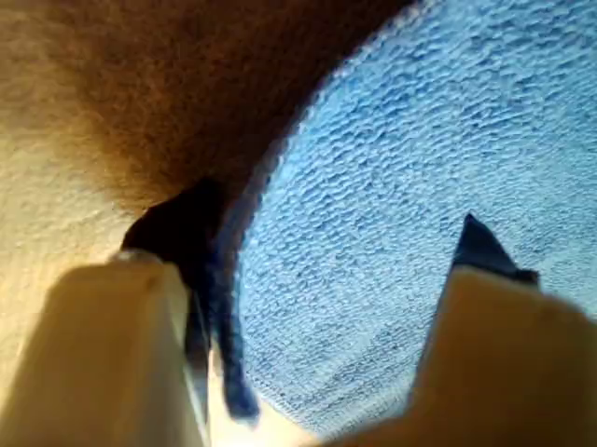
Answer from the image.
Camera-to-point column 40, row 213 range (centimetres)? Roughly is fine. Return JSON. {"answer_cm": 6}
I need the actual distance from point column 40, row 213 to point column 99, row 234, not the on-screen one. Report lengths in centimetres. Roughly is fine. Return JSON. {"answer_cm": 1}
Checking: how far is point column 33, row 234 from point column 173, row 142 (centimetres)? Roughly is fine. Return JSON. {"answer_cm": 2}
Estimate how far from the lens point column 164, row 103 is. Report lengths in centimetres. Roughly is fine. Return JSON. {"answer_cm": 6}
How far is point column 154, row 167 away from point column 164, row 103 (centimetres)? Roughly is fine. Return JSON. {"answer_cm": 1}
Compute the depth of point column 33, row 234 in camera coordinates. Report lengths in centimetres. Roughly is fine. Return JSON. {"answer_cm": 7}
